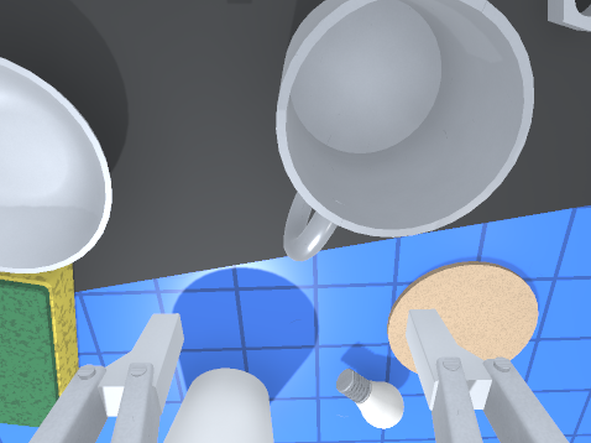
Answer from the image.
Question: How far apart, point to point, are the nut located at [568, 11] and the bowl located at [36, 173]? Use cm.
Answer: 26.6 centimeters

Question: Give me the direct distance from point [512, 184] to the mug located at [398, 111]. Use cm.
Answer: 7.9 centimeters

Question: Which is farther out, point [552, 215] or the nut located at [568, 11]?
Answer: point [552, 215]

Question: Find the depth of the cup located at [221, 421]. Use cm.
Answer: 25.6 centimeters

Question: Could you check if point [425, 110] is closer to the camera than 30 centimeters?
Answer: yes

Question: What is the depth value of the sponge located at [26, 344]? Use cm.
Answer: 24.5 centimeters

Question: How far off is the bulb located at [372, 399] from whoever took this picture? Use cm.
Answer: 28.4 centimeters

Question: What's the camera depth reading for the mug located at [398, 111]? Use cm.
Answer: 21.7 centimeters

